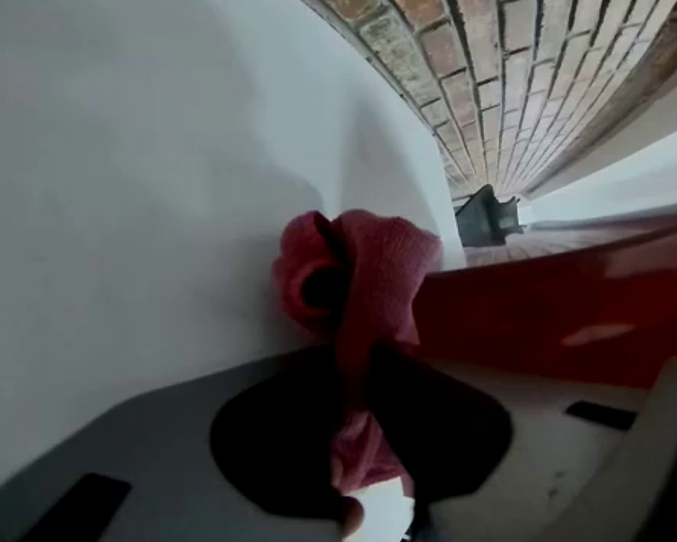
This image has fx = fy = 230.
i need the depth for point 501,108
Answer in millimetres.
365 mm
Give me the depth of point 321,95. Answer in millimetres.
146 mm
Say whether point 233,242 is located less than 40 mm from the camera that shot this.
Nope
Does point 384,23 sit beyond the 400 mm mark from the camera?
Nope
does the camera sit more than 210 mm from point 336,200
Nope
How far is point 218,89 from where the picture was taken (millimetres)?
84 mm
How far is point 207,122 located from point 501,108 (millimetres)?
592 mm
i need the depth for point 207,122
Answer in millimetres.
82 mm
